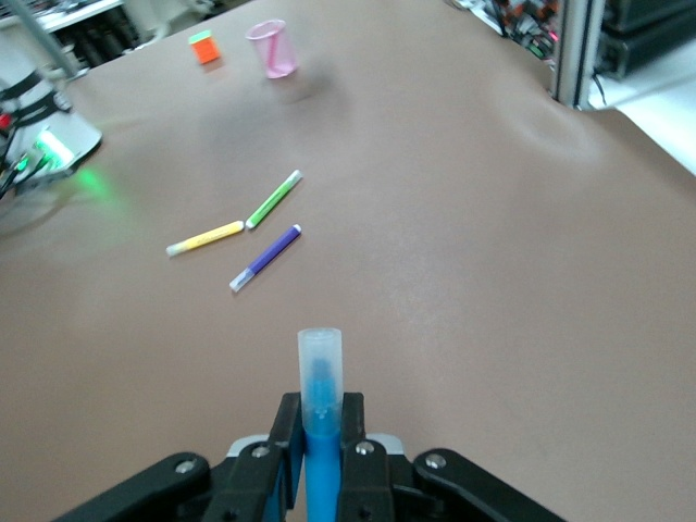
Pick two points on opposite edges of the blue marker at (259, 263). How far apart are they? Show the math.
Real size: about 13.1 cm
Edges: (232, 289), (299, 227)
Apparent size = sqrt((299 - 232)^2 + (289 - 227)^2) = 91 px
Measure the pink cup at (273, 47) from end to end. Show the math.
Real size: about 12.9 cm
Edges: (262, 23), (287, 74)
Apparent size = sqrt((287 - 262)^2 + (74 - 23)^2) = 57 px
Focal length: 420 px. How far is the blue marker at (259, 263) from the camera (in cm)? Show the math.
Depth = focal length * real size / apparent size = 420 * 13.1 / 91 = 60.5 cm
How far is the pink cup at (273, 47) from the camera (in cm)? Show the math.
Depth = focal length * real size / apparent size = 420 * 12.9 / 57 = 95.1 cm
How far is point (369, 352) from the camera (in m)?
0.474
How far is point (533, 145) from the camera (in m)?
0.617
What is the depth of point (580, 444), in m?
0.361
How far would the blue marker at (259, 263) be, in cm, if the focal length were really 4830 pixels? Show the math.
Depth = focal length * real size / apparent size = 4830 * 13.1 / 91 = 695.3 cm
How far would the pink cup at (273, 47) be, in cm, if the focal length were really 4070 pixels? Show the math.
Depth = focal length * real size / apparent size = 4070 * 12.9 / 57 = 921.1 cm
